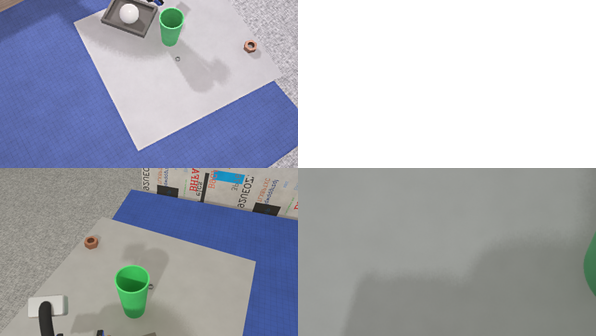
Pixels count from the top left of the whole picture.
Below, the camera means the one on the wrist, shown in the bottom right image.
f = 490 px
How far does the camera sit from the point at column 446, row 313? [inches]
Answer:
About 8.6 in.
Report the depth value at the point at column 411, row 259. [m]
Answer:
It's about 0.229 m away.
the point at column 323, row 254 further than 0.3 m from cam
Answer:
No.
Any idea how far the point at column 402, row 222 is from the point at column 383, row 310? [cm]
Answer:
The distance is about 4.7 cm.
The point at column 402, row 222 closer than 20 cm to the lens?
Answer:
No.
